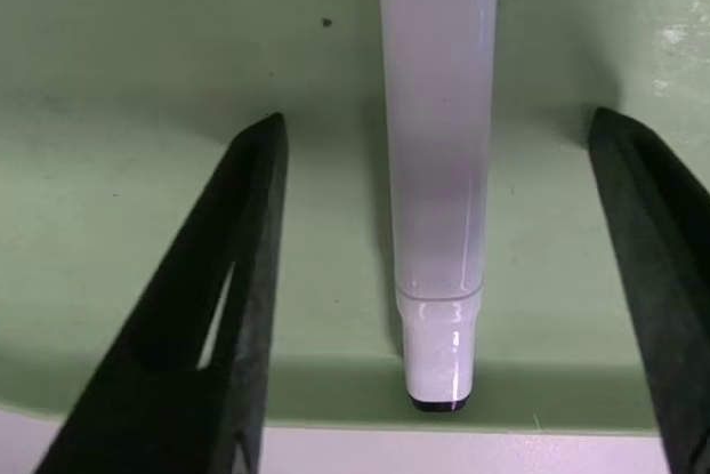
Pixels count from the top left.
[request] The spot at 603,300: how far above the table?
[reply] Its height is 0.000 meters.
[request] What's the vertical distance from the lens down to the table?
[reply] It's 0.098 meters up.
